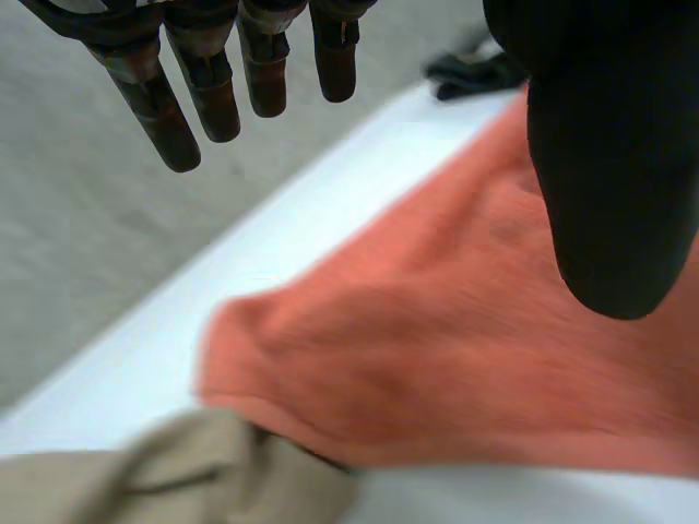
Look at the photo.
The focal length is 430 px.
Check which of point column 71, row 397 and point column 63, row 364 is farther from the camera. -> point column 63, row 364
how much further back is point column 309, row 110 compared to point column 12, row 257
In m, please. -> 0.266
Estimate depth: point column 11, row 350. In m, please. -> 0.563
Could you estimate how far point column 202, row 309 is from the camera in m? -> 0.541
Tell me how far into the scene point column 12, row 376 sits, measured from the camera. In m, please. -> 0.567
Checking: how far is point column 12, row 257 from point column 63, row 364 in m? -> 0.162
